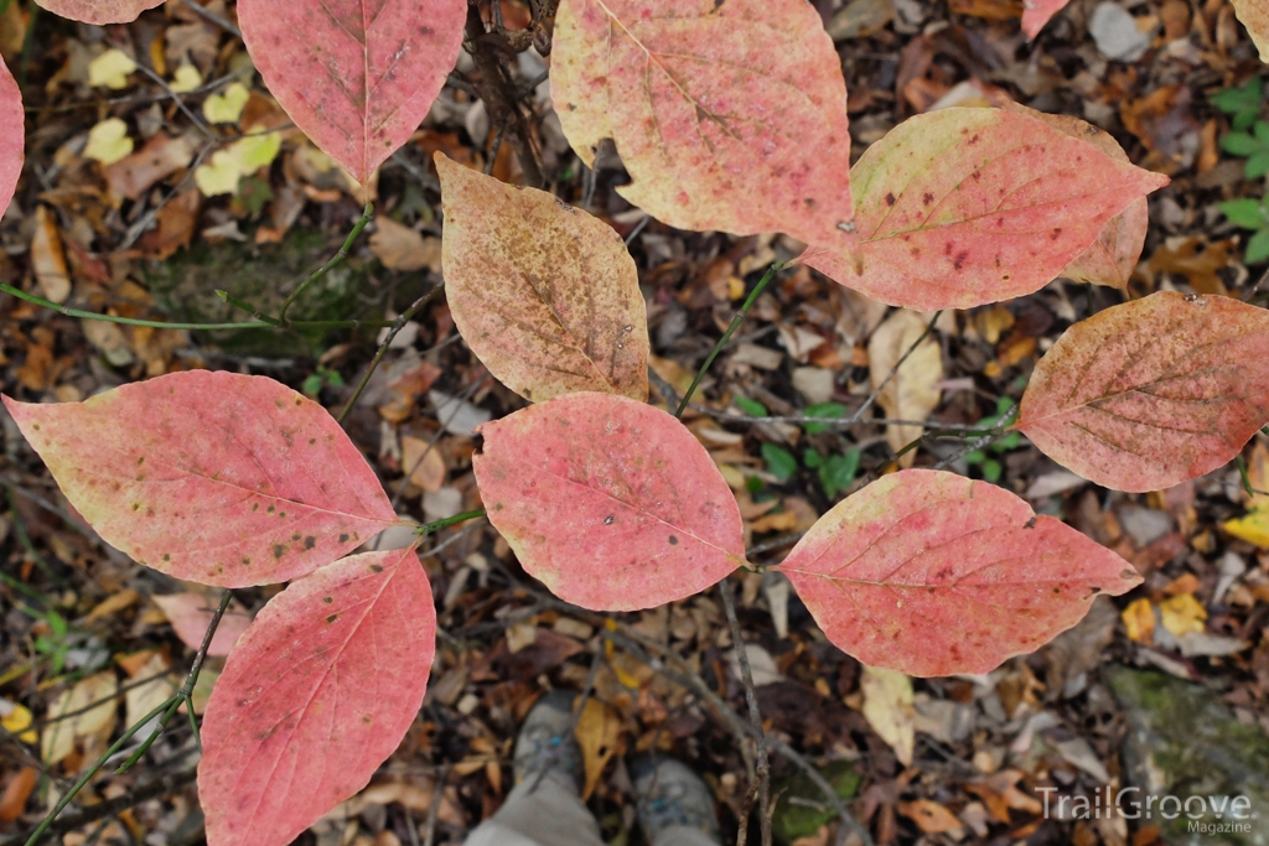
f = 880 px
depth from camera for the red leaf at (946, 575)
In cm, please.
The red leaf at (946, 575) sits about 23.1 cm away.

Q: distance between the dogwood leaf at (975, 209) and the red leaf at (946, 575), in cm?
That's roughly 9.6 cm.

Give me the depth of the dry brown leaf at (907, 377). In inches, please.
22.9 in or so.

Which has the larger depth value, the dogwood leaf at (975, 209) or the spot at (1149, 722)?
the spot at (1149, 722)

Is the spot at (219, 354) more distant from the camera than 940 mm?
no

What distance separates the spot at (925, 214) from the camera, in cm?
About 23.6 cm.

